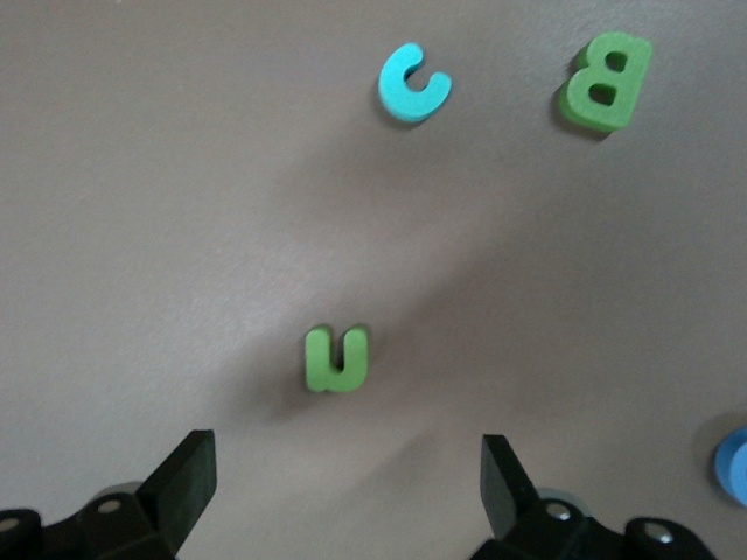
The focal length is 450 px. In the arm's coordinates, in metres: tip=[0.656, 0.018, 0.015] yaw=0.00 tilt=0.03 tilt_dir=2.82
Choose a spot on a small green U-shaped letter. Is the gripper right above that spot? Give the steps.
Small green U-shaped letter: at (339, 380)
Where the gripper would land: (353, 434)
Offset right in the picture ≈ -0.004 m
Offset up in the picture ≈ 0.025 m
Picture right, in the arm's axes = (cos(yaw), sin(yaw)) = (cos(0.00), sin(0.00)) = (1.000, 0.000)
Picture up, in the arm's axes = (-sin(yaw), cos(yaw)) = (0.000, 1.000)
Move = offset right × picture right + offset up × picture up = -0.004 × (1.000, 0.000) + 0.025 × (0.000, 1.000) = (-0.004, 0.025) m
New position = tip + move = (0.656, 0.018) + (-0.004, 0.025) = (0.652, 0.043) m
Distance to move = √((-0.004)² + 0.025²) = 0.025 m
Lined up (within 0.02 m)? 0.025 ≥ 0.02, so no
